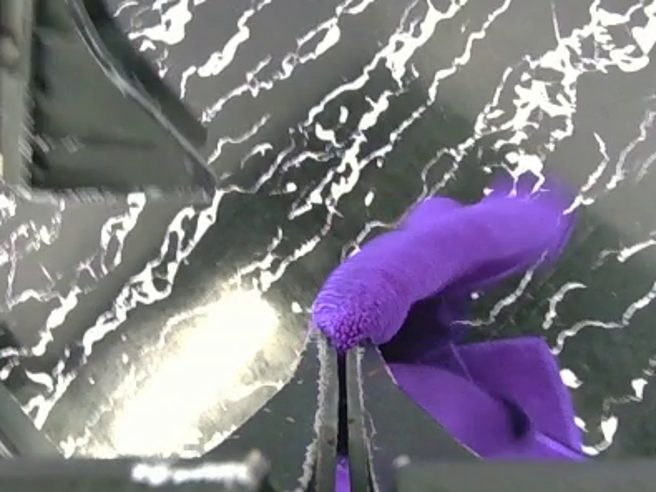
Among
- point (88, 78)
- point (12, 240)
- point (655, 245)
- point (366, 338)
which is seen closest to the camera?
point (366, 338)

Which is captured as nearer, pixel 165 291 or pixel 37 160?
pixel 37 160

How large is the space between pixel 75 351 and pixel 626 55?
18.19 inches

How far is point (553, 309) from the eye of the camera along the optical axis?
43.9cm

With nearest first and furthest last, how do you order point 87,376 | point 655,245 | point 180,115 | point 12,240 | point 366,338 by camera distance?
point 366,338 → point 180,115 → point 655,245 → point 87,376 → point 12,240

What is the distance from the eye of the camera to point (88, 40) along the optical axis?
0.25 meters

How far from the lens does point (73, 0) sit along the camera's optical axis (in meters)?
0.24

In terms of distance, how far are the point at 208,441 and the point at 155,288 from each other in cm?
11.9

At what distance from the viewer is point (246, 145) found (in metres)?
0.50

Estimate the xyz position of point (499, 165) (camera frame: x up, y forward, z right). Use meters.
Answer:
(0.058, 0.467, 0.124)

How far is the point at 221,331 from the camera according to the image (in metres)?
0.47

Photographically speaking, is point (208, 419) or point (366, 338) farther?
point (208, 419)

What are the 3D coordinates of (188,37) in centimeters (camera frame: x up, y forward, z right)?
(16.7, 52.9, -11.2)

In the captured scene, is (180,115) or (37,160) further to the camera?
(180,115)

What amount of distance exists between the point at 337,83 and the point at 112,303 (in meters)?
0.24

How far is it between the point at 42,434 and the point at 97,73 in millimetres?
328

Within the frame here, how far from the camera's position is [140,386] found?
47.5cm

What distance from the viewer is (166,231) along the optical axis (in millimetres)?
497

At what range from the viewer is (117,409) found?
475 millimetres

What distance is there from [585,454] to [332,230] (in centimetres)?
22.9

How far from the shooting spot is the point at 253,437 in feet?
0.28

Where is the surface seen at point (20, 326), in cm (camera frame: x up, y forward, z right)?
(-6.2, 50.0, -23.4)

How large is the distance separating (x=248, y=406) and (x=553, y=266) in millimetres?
235
